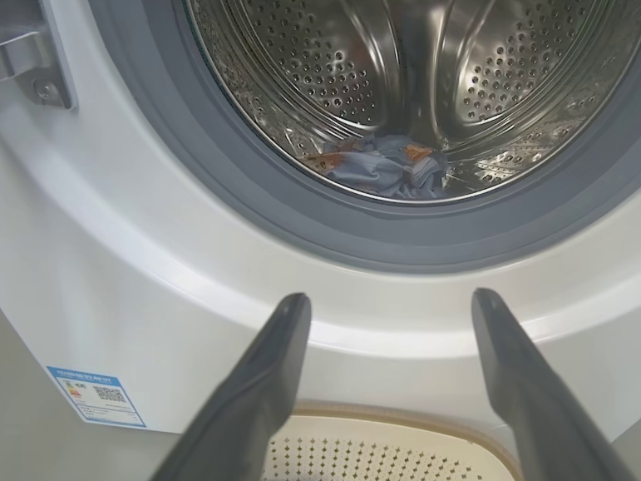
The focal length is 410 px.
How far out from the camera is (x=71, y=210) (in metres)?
0.291

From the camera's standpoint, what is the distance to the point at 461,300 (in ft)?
0.930

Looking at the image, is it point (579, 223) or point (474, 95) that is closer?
point (579, 223)

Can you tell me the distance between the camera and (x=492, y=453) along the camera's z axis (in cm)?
34.8

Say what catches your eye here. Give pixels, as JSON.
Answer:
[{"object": "drum", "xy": [337, 47]}]

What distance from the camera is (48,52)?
0.226 m

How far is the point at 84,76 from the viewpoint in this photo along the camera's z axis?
0.778 ft

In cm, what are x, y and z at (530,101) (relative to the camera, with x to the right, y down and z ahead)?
(26.3, -17.7, 47.3)

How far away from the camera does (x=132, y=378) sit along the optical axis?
39.8 centimetres

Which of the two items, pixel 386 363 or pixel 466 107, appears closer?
pixel 386 363

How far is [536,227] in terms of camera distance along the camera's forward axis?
0.267 metres

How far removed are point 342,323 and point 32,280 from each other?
9.03 inches

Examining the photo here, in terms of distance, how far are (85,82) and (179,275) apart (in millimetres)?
139

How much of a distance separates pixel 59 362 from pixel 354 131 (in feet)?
1.327

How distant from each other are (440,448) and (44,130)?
1.272 ft

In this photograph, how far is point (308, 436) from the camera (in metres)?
0.407

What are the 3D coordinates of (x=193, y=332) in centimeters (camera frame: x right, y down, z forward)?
(-9.6, 7.1, 34.1)
